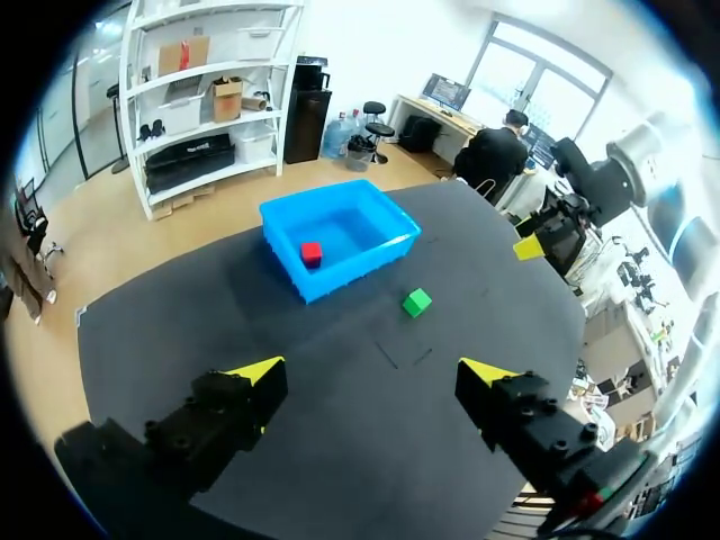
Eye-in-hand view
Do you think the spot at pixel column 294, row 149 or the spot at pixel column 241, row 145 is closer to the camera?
The spot at pixel column 241, row 145.
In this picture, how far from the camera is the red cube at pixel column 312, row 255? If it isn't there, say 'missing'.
Around 13.8 in.
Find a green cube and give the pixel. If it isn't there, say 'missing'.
column 419, row 302
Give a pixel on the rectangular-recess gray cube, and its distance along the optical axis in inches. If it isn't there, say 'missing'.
missing
